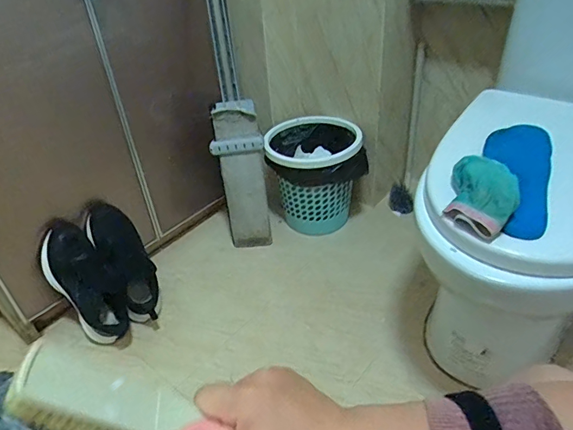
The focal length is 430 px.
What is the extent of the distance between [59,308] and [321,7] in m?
0.993

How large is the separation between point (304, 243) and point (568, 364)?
0.673m

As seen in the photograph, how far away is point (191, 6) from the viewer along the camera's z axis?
3.400 feet

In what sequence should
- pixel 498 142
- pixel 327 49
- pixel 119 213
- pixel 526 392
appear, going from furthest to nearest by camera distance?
pixel 327 49 > pixel 119 213 > pixel 498 142 > pixel 526 392

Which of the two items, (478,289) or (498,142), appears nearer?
(478,289)

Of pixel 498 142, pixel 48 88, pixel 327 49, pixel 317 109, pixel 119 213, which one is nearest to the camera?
pixel 498 142

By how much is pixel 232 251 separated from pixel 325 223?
0.278 metres

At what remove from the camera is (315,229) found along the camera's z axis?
1.226m

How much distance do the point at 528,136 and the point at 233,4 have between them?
2.577 ft

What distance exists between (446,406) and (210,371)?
71.5cm

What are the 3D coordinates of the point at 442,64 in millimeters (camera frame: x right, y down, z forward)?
(425, -408, 1168)

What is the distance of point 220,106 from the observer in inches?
42.59

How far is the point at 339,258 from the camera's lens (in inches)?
47.33

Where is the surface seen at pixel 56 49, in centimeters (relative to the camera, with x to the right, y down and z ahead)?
(-48.0, -34.6, 89.6)

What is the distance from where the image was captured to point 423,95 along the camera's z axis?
48.29 inches

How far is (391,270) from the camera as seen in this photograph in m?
1.157

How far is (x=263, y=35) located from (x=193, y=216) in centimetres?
52.2

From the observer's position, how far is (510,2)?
0.940 m

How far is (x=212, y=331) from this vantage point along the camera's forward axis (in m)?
1.021

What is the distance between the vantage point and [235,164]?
1.134m

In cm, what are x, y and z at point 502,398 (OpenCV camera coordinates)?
(15.7, 13.3, 31.1)

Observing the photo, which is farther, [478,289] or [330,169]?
[330,169]

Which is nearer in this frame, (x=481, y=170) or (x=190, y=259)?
(x=481, y=170)
